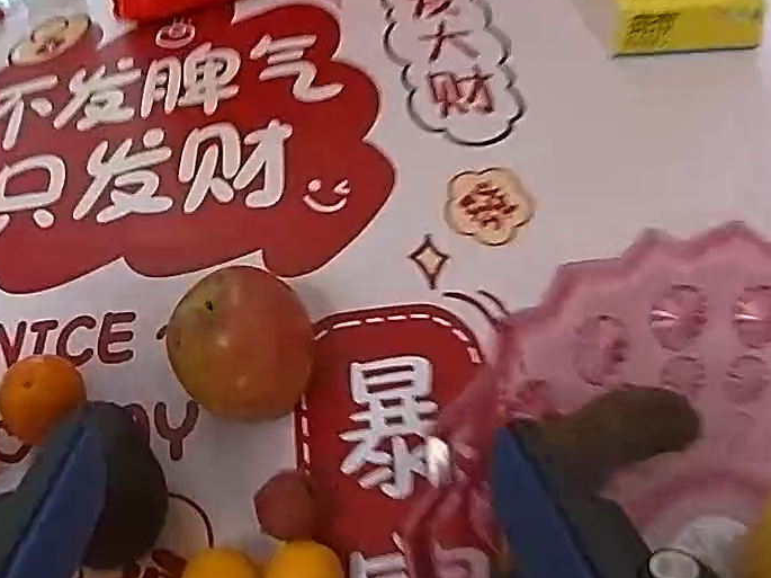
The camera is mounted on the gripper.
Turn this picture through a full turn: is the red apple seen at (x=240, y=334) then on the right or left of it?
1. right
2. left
2
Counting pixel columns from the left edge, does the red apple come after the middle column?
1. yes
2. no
2
